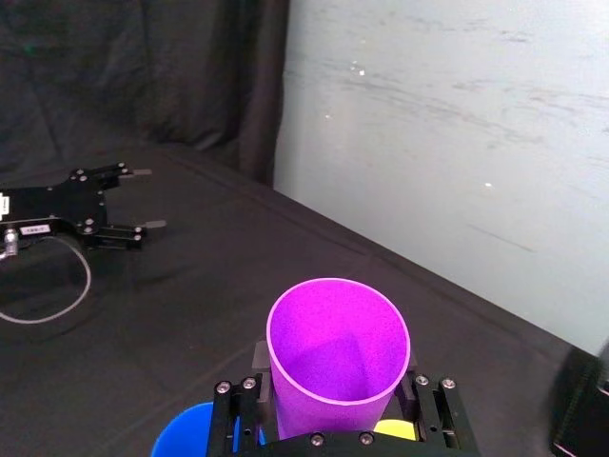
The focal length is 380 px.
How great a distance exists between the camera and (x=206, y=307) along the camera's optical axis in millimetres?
427

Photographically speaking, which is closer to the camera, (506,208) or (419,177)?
(506,208)

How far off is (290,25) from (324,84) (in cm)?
16.7

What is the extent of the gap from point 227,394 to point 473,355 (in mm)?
328

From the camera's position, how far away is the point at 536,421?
0.335 metres

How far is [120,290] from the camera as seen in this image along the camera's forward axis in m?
0.438

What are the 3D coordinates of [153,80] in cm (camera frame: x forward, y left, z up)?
(75.6, 31.4, 31.3)

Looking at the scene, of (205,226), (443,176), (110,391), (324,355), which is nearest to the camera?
(324,355)

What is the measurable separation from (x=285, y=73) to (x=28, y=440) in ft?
2.910

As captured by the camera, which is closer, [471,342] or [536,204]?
[471,342]

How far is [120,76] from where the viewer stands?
28.47 inches

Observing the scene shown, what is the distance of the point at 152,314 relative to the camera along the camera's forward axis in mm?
411

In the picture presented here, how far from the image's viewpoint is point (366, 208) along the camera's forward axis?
909 mm

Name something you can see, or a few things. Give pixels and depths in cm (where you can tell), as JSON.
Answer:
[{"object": "yellow-green cup", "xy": [395, 431]}, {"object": "blue cup", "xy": [186, 433], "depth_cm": 23.5}, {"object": "black cloth", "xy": [191, 305], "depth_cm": 42.8}, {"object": "purple cup", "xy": [333, 333], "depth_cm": 18.5}]

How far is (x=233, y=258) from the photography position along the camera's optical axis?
509 mm

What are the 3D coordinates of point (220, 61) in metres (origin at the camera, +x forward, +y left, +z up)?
(0.781, 0.185, 0.363)

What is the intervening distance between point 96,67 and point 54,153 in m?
0.186

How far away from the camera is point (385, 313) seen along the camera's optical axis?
168mm
